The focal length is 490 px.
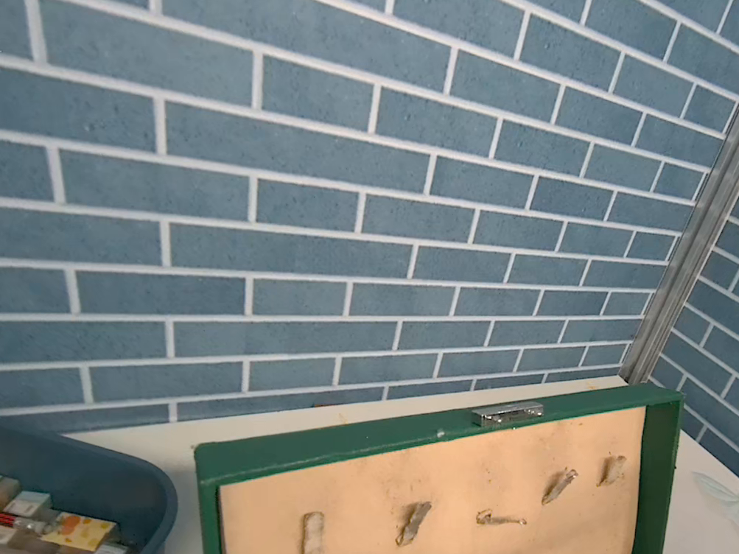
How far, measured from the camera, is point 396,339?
0.54 metres

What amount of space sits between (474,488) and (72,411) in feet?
1.26

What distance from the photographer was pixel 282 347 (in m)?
0.50

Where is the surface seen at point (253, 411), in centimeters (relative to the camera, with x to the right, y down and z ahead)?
(-11.2, 13.0, 51.9)

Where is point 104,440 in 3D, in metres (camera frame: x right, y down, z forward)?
(-0.214, 0.132, 0.452)

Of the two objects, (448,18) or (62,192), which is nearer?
(62,192)

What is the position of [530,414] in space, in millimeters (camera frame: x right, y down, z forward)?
(68, 55, 197)

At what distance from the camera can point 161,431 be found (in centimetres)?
46.7

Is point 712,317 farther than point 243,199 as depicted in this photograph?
Yes

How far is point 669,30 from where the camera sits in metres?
0.50

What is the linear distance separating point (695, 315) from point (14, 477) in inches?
29.21

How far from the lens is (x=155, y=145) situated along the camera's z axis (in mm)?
401

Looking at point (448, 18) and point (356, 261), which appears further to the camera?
point (356, 261)

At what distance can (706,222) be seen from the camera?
60.6 cm

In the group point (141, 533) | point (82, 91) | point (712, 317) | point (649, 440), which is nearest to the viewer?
point (649, 440)

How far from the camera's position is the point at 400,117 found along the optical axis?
17.65 inches

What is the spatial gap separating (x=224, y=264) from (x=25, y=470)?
0.614 feet

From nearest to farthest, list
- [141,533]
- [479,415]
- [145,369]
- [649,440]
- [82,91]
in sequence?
[479,415] < [649,440] < [141,533] < [82,91] < [145,369]

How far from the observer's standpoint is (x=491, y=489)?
197 mm

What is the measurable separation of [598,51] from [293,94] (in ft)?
0.96

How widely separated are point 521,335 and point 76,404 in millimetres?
454

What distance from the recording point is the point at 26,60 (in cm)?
36.1

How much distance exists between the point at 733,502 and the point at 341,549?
538 mm
